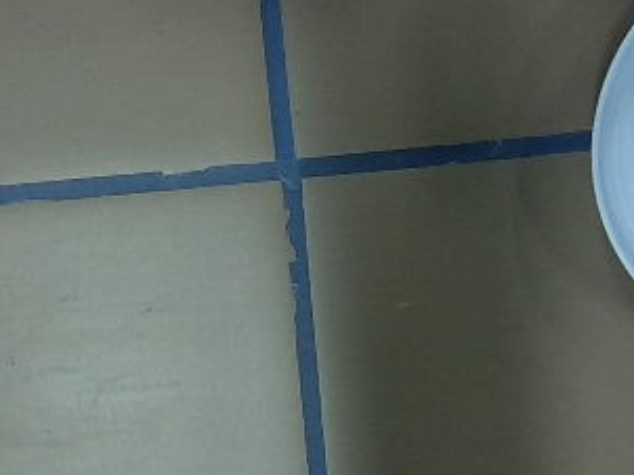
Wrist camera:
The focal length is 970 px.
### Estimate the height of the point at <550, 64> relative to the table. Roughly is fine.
0 inches

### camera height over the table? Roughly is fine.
19 inches

